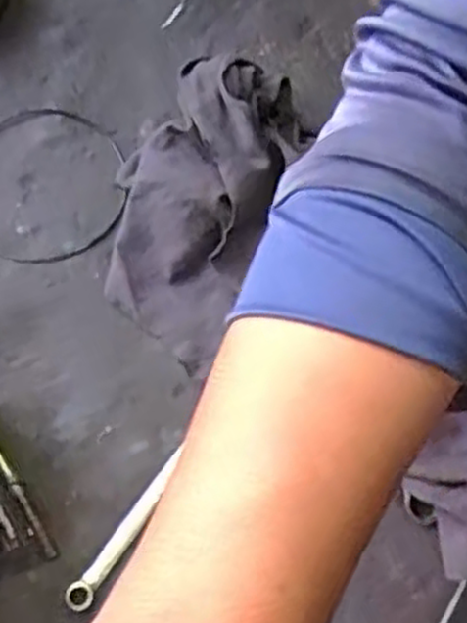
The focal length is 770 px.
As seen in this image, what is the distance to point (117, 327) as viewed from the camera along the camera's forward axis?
1.603 ft

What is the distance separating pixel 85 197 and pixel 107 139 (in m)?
0.05

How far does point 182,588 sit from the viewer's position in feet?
0.62

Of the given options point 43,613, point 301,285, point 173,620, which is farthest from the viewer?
point 43,613

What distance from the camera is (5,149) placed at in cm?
52.7

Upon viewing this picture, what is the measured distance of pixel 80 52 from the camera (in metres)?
0.55

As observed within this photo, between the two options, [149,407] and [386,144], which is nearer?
[386,144]

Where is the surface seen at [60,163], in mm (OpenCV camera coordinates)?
(-118, -101, 525)

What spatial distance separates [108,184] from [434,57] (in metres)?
0.31

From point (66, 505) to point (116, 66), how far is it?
305mm

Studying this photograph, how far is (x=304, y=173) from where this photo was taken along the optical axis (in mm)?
253

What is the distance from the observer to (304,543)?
198 millimetres

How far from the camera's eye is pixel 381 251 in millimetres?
230

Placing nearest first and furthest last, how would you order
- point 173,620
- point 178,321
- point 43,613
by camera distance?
point 173,620
point 43,613
point 178,321

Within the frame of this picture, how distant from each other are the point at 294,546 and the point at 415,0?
177 mm

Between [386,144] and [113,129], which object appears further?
[113,129]

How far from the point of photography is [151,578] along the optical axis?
0.20 metres

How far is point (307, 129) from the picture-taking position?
0.51 meters

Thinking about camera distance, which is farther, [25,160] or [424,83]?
[25,160]

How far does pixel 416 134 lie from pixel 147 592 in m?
0.16

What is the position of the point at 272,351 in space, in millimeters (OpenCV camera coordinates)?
(12, 12, 226)

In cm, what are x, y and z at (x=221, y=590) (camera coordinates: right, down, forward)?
(-0.3, 6.9, 18.8)
